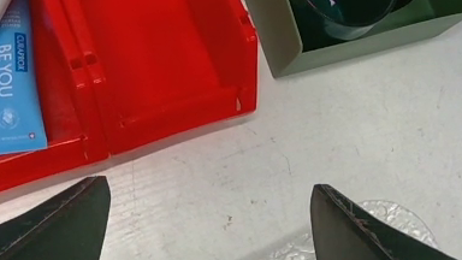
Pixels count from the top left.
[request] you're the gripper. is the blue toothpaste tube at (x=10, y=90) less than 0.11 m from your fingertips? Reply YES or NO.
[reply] NO.
